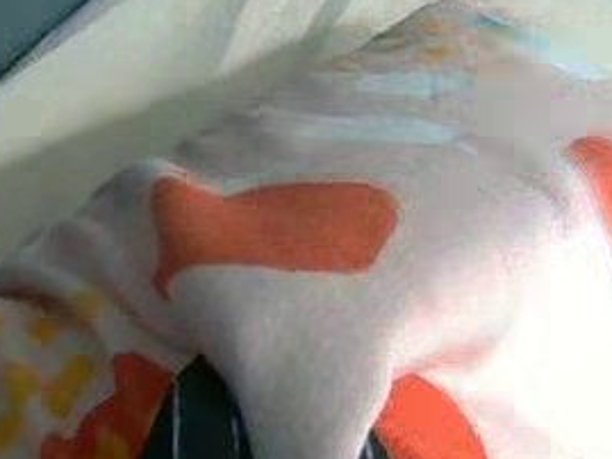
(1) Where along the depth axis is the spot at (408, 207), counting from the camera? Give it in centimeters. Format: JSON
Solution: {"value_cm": 12.5}
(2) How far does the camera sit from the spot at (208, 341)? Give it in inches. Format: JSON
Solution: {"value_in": 3.6}
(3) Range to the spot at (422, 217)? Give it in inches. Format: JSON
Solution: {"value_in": 4.9}
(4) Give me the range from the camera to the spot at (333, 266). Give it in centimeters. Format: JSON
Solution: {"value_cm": 11.3}
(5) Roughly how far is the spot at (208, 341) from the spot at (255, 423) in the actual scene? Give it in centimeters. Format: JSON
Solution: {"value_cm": 1.2}
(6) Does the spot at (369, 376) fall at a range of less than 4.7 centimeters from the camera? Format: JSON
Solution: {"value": false}
